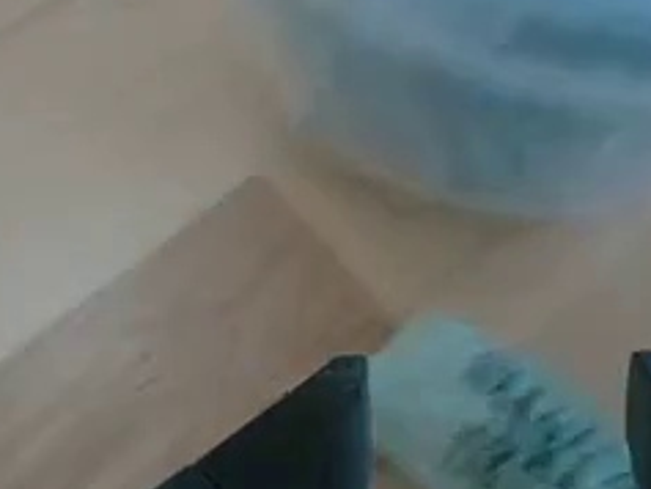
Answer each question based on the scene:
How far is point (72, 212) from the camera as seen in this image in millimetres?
138

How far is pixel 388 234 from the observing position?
0.14 meters

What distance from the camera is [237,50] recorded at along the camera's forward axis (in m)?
0.15

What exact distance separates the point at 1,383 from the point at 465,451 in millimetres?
66

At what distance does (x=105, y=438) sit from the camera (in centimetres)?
12.8

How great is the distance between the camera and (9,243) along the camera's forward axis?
0.14 m

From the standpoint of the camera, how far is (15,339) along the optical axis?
0.13m

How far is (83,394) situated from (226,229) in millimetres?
31

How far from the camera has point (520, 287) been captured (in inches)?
5.34

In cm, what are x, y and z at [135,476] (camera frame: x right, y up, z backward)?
(-2.6, -3.2, -12.7)

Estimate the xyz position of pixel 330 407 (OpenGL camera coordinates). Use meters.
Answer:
(0.001, -0.016, -0.088)

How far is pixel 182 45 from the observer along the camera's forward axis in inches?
5.78

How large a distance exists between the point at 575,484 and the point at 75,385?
7.1cm

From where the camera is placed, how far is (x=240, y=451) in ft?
0.26

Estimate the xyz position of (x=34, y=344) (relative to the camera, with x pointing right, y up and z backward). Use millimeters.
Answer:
(-41, -14, -132)

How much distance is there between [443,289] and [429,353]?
1.1 cm
